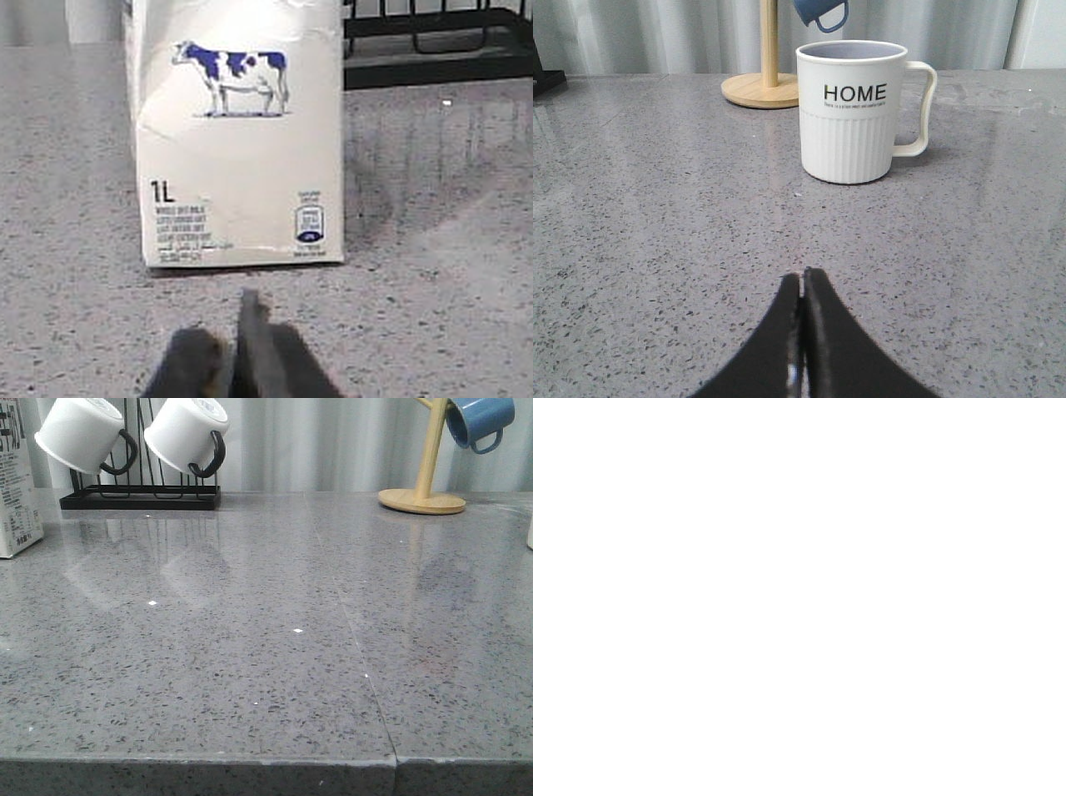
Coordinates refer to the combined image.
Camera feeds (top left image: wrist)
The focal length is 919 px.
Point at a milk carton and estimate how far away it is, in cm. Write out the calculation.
Location: (234, 32)
Edges: (123, 20), (338, 17)
Apparent size = sqrt((338 - 123)^2 + (20 - 17)^2) = 215 px
True size: about 7.2 cm
Depth = focal length * true size / apparent size = 919 * 7.2 / 215 = 30.8 cm
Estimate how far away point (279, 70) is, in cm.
31.1
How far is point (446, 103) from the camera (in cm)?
52.2
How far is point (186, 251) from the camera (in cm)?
33.7
